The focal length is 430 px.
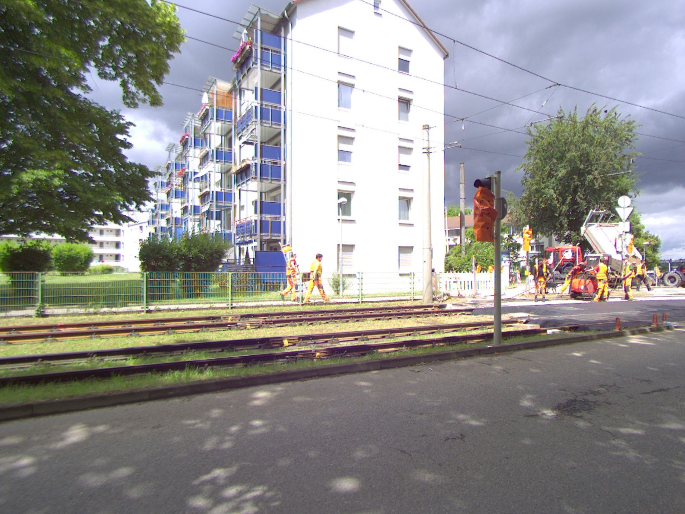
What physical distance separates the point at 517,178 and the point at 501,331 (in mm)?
47161

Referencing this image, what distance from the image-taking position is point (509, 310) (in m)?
14.3

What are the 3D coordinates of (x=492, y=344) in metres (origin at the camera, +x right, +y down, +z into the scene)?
(2.51, 1.41, 7.19)

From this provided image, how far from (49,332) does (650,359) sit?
10804 mm

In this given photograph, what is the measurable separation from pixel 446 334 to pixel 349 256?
1408cm

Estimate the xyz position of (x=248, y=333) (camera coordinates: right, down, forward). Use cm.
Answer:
(-209, 164, 941)

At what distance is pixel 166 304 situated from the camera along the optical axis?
489 inches

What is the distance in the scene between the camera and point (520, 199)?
54080 mm

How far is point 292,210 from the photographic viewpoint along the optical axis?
21.1 m

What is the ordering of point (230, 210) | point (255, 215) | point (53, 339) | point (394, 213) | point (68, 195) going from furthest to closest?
1. point (230, 210)
2. point (255, 215)
3. point (394, 213)
4. point (68, 195)
5. point (53, 339)

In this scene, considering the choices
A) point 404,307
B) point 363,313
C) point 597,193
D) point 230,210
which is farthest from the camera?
point 597,193

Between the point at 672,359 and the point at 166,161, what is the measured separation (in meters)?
45.7

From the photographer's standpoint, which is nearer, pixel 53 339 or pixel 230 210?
pixel 53 339

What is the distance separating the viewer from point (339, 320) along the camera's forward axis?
37.5 feet

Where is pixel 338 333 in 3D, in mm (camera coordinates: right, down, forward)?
(-89, 1632, 9388)

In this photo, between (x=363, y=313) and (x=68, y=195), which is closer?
(x=363, y=313)

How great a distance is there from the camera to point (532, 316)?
12195 mm

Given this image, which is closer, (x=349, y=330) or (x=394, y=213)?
(x=349, y=330)

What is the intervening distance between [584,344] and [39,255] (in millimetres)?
16350

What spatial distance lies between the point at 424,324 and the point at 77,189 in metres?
10.9

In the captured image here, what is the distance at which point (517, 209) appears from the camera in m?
51.3

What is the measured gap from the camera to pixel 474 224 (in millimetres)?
8024

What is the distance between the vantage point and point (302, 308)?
12956mm
